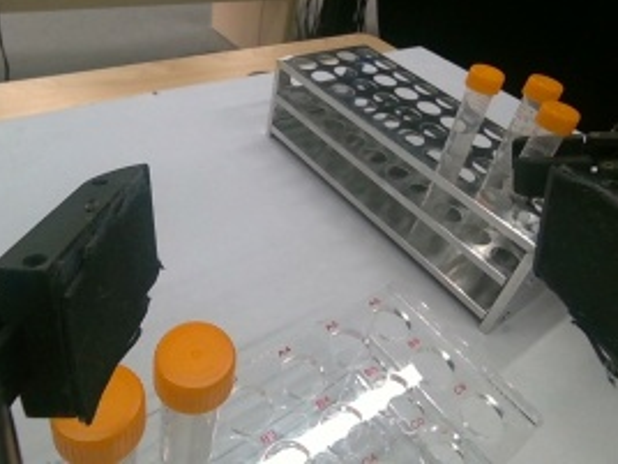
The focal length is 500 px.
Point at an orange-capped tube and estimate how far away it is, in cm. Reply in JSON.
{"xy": [194, 361], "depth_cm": 12.5}
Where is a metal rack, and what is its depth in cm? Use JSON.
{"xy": [360, 116], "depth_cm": 35.2}
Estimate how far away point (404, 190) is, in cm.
33.5
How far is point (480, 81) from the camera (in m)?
0.30
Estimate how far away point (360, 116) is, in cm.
35.2
